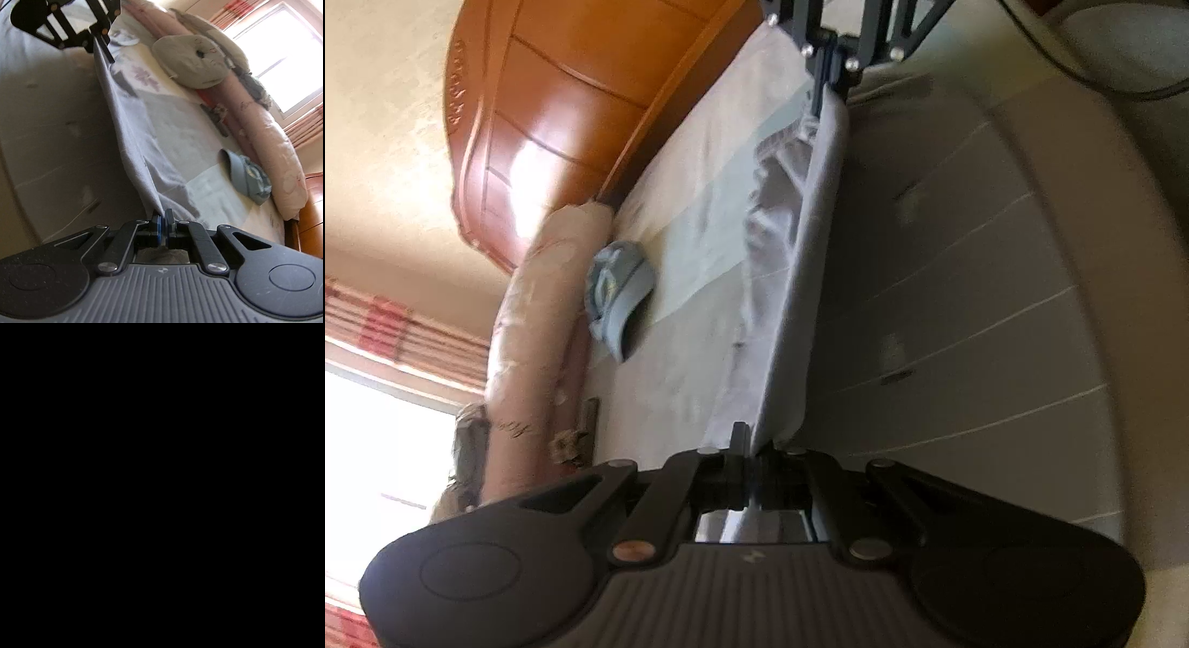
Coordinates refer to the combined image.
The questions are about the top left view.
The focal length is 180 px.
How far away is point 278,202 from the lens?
0.712 metres

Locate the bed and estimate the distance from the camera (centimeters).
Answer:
[194,159], 39.5 centimeters

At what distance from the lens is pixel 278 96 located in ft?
6.790

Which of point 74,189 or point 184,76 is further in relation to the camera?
point 184,76

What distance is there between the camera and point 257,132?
0.732m

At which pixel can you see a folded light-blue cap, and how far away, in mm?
[246,176], 523 mm

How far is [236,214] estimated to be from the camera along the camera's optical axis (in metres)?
0.411

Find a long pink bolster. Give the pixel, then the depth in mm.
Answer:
(268, 149), 718 mm

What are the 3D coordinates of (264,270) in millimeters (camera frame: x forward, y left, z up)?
(49, -36, -38)

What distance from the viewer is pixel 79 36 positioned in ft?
0.503

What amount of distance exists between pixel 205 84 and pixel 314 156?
6.837 feet

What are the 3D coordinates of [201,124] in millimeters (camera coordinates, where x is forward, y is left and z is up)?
(557, -121, 114)

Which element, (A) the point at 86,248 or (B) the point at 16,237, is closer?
(A) the point at 86,248

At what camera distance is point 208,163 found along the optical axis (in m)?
0.439

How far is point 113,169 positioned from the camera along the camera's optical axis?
226 millimetres

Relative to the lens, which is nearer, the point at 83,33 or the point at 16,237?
the point at 16,237

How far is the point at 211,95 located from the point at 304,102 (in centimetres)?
202.0

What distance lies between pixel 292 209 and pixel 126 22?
123.4cm

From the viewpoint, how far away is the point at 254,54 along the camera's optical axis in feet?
6.875

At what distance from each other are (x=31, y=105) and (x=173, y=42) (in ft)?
2.291
